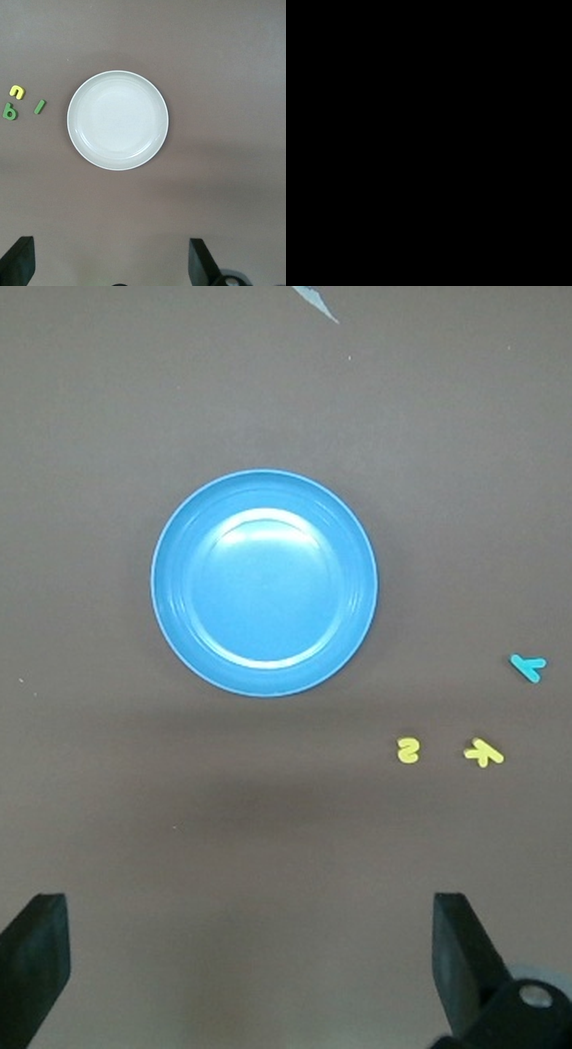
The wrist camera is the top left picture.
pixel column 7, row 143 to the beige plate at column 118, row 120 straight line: 23.9cm.
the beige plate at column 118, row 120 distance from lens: 53.6cm.
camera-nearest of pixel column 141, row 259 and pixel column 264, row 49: Pixel column 264, row 49.
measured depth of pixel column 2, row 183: 56.0cm.
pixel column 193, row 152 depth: 56.5cm.
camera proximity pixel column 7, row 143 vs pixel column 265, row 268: Pixel column 7, row 143.
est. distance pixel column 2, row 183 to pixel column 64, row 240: 19.1cm.
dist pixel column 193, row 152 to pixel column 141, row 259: 28.6cm.
